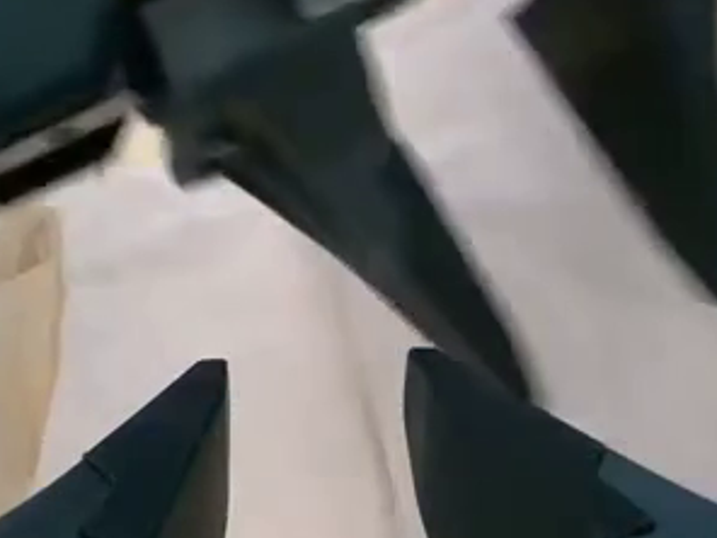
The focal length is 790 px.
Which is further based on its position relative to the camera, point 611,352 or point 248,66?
point 611,352

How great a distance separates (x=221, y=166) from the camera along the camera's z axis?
13.6 centimetres

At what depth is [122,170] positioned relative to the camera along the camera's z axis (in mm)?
337

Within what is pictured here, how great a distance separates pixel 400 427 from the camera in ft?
0.74

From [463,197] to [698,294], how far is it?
0.240ft

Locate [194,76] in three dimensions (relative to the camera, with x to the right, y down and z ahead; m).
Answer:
(-0.024, -0.028, 0.110)

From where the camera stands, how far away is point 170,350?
276mm

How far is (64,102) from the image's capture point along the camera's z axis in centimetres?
10.1

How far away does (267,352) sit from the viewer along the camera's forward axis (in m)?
0.26

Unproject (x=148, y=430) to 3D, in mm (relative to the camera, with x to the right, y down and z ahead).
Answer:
(-21, 16, 78)

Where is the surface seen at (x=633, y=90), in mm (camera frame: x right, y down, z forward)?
(50, -33, 153)

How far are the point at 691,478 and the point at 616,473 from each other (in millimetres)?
126

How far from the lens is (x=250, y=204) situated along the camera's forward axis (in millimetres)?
291

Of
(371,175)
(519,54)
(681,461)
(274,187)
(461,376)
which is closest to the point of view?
(461,376)

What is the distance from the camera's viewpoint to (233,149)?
0.13 m

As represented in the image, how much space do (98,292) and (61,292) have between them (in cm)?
2.3

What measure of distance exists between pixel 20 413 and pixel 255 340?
0.11 metres

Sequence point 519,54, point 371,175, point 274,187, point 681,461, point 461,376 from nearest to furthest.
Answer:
point 461,376 → point 371,175 → point 274,187 → point 681,461 → point 519,54

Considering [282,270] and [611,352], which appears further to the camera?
[282,270]

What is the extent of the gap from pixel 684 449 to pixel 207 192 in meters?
0.19

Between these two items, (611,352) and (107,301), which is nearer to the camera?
(611,352)

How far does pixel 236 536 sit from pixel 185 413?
0.16m

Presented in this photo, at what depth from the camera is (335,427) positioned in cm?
23.3
